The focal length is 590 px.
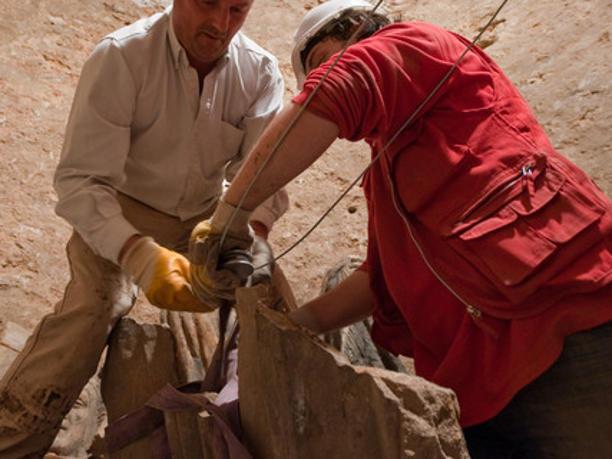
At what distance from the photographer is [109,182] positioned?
5.86ft

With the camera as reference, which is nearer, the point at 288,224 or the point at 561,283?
the point at 561,283

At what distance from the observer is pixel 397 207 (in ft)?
4.14

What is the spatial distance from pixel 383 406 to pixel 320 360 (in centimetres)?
15

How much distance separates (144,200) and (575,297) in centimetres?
139

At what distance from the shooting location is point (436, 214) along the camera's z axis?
1.20 meters

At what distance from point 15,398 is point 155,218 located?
69 centimetres

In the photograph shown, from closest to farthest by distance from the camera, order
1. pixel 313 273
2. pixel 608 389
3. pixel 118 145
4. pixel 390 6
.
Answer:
pixel 608 389 < pixel 118 145 < pixel 313 273 < pixel 390 6

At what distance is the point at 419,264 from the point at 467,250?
15 cm

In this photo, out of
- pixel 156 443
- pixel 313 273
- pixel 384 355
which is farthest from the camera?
pixel 313 273

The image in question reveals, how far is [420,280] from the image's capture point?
127cm

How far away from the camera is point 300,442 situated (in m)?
1.12

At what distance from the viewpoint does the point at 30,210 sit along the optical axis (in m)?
3.13

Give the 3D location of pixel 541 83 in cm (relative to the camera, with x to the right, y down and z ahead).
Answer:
(131, -82, 334)

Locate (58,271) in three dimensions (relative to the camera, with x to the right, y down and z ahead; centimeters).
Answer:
(-128, 22, 302)

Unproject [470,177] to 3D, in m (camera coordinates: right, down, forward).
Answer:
(0.32, -0.10, 1.16)

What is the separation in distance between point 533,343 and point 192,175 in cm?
123

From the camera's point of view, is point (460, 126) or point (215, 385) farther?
point (215, 385)

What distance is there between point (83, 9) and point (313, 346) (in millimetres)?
3878

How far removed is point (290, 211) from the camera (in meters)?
3.74

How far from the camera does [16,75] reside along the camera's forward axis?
3.54 m

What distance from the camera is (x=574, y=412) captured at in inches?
43.5

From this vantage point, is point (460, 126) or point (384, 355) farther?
point (384, 355)
